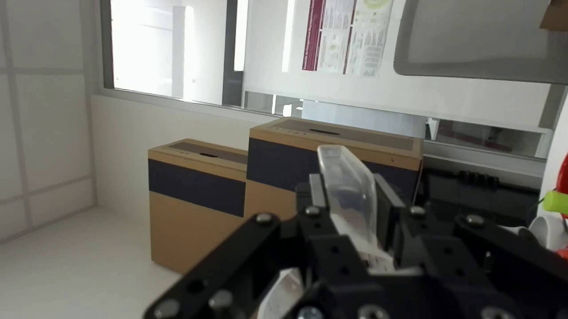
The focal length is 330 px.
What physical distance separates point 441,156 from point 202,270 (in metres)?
1.243

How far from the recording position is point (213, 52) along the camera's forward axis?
255.4cm

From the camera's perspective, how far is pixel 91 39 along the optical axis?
5.802ft

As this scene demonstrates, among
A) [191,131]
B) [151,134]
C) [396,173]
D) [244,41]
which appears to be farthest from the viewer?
[244,41]

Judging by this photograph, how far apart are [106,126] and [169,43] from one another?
40.52 inches

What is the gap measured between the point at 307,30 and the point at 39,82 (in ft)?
5.312

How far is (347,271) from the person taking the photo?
88 mm

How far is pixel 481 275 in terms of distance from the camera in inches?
3.46

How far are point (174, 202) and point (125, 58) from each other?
139.6cm

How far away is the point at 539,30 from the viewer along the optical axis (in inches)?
32.04

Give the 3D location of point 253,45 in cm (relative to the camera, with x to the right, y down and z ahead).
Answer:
(-23.0, -86.1, 246.6)

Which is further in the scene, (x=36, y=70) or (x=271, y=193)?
(x=36, y=70)

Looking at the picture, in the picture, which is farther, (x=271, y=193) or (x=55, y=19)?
(x=55, y=19)

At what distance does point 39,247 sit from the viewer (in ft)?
5.040

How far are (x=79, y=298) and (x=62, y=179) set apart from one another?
2.492ft

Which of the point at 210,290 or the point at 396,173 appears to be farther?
the point at 396,173

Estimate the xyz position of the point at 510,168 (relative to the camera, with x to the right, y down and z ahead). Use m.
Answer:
(0.770, 0.030, 1.103)

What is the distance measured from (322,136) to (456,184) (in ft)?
1.453

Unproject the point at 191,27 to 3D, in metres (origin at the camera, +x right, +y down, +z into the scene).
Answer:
(-0.717, -1.037, 2.552)

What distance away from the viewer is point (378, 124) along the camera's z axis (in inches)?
91.72

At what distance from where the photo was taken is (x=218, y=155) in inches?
47.92

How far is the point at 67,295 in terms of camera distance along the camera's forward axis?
1263 mm

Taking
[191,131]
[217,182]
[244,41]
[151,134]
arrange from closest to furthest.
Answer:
1. [217,182]
2. [191,131]
3. [151,134]
4. [244,41]
